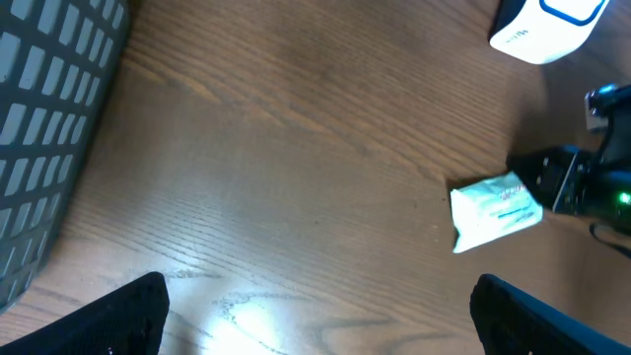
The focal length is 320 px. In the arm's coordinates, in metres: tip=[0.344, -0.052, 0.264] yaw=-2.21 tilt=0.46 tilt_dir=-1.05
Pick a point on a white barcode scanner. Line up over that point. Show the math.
White barcode scanner: at (544, 28)
Spot straight below the gripper: (268, 198)
Offset right in the picture ≈ 0.298 m
Offset up in the picture ≈ 0.194 m
Picture right, in the arm's axes = (cos(yaw), sin(yaw)) = (cos(-2.21), sin(-2.21)) = (-0.597, -0.803)
Picture up, in the arm's axes = (-sin(yaw), cos(yaw)) = (0.803, -0.597)
Move = offset right × picture right + offset up × picture up = 0.298 × (-0.597, -0.803) + 0.194 × (0.803, -0.597) = (-0.022, -0.355) m
Goal = tip + move = (0.344, -0.052) + (-0.022, -0.355) = (0.322, -0.407) m
Length of the move = √((-0.022)² + (-0.355)²) = 0.356 m
Lined up before moving (within 0.02 m)? 0.356 ≥ 0.02, so no
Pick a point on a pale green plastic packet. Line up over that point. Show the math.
Pale green plastic packet: at (496, 208)
Spot straight below the gripper: (268, 198)
Offset right in the picture ≈ 0.287 m
Offset up in the picture ≈ -0.014 m
Picture right, in the arm's axes = (cos(yaw), sin(yaw)) = (cos(-2.21), sin(-2.21)) = (-0.597, -0.803)
Picture up, in the arm's axes = (-sin(yaw), cos(yaw)) = (0.803, -0.597)
Move = offset right × picture right + offset up × picture up = 0.287 × (-0.597, -0.803) + (-0.014) × (0.803, -0.597) = (-0.183, -0.222) m
Goal = tip + move = (0.344, -0.052) + (-0.183, -0.222) = (0.161, -0.274) m
Length of the move = √((-0.183)² + (-0.222)²) = 0.288 m
Lined up before moving (within 0.02 m)? 0.288 ≥ 0.02, so no
